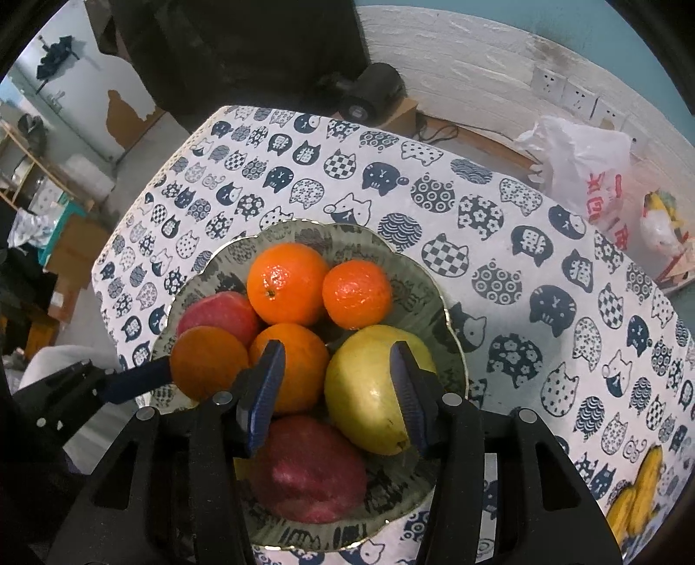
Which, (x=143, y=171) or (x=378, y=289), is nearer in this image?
(x=378, y=289)

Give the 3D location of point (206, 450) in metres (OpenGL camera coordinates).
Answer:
(-0.034, -0.044, -0.054)

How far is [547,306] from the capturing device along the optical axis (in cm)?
15.0

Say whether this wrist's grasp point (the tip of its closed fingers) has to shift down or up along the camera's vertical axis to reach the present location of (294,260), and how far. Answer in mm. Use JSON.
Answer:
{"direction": "up", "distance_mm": 52}

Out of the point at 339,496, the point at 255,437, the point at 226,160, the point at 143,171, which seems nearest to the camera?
the point at 255,437

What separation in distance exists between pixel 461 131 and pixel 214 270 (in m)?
0.813

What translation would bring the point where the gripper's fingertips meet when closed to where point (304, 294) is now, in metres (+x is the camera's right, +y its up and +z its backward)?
(-0.023, 0.027, -0.053)

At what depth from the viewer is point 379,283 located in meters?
0.165

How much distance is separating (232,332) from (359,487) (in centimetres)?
13.0

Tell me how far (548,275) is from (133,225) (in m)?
0.543

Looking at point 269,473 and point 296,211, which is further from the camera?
point 296,211

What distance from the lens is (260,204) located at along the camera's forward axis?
297mm

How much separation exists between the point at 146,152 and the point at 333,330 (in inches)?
80.95

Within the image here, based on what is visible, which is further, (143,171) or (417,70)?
(143,171)

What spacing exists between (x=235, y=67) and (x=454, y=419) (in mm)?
660

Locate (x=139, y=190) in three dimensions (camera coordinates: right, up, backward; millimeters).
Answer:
(-1160, 537, -1206)

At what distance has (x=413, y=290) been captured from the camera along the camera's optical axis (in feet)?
0.537

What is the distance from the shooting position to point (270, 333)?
6.64 inches

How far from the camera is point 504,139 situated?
23.00 inches

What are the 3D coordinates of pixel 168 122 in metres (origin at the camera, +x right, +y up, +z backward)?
(-1.298, 1.230, -1.509)

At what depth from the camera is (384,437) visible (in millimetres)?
118

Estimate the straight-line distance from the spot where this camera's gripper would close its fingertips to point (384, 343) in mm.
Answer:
28

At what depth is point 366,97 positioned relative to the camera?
57.8 centimetres

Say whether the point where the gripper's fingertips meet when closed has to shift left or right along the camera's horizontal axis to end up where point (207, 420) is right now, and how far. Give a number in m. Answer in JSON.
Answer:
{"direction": "left", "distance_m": 0.039}

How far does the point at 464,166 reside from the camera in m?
0.210

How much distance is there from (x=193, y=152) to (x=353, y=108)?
17.69 inches

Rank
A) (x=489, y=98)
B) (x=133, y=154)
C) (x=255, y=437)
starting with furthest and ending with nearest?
(x=133, y=154)
(x=489, y=98)
(x=255, y=437)
